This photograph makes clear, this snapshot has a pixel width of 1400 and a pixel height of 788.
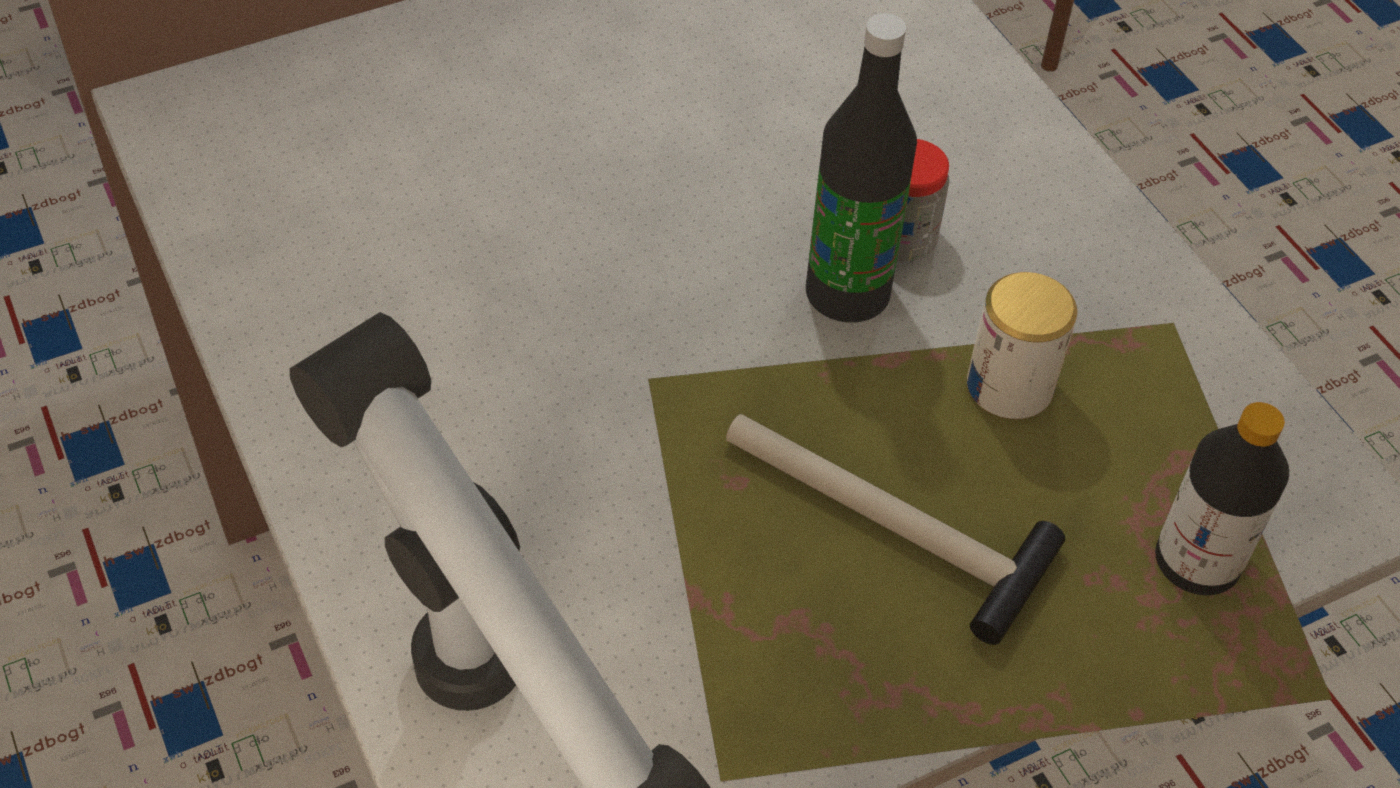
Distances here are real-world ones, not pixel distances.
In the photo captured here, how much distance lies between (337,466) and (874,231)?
18.86 inches

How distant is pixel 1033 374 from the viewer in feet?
4.719

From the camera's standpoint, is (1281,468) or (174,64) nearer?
(1281,468)

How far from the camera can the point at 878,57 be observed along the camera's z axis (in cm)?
134.4

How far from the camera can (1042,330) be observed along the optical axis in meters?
1.407

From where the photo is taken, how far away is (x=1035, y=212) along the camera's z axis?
5.381 ft

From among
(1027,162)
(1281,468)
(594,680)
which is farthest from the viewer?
(1027,162)

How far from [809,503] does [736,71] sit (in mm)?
516

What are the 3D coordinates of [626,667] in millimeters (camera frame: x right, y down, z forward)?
(-55, 206, 1336)

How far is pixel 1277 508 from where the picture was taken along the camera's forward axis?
144.3 centimetres

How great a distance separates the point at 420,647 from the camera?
1.301 m

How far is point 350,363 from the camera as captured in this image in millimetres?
1128

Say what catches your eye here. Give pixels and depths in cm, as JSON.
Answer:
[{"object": "can", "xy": [1021, 344], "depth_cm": 141.0}, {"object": "bottle", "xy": [1224, 503], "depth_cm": 129.6}]

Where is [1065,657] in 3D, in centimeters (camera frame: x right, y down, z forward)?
(27.8, 20.1, 135.1)

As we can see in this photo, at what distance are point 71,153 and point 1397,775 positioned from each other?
6.888 ft

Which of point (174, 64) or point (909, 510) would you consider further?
point (174, 64)

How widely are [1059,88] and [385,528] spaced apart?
1834mm

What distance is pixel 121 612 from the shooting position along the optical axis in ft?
7.415
